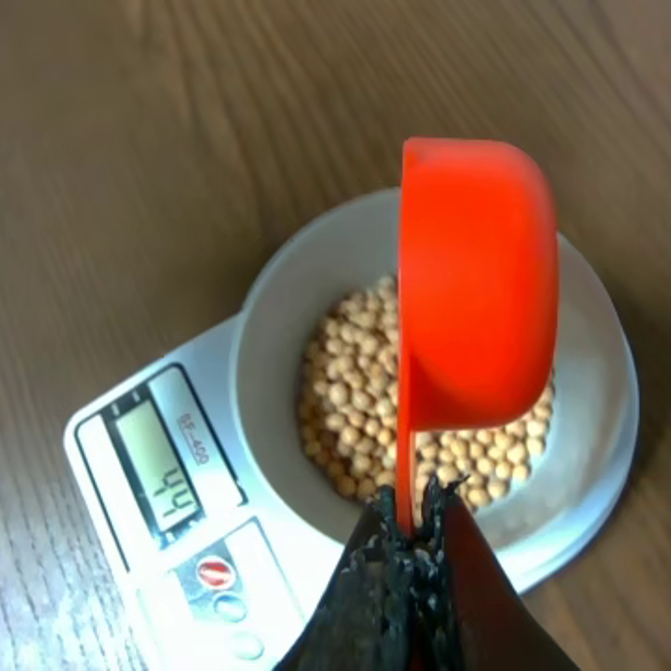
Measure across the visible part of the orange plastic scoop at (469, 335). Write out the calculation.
Actual size ≈ 2.7 cm
Opposite edges: (401, 335), (554, 337)
Size in the image = √((554 − 401)² + (337 − 335)²) = 153 px
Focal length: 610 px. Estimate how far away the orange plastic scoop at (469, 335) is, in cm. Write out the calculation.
Distance from the camera = focal length × actual size / size in the image = 610 × 2.7 / 153 = 10.8 cm
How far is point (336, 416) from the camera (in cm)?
21.0
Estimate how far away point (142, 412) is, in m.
0.252
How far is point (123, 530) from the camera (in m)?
0.240
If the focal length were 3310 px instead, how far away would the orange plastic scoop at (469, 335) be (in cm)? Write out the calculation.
Distance from the camera = focal length × actual size / size in the image = 3310 × 2.7 / 153 = 58.4 cm
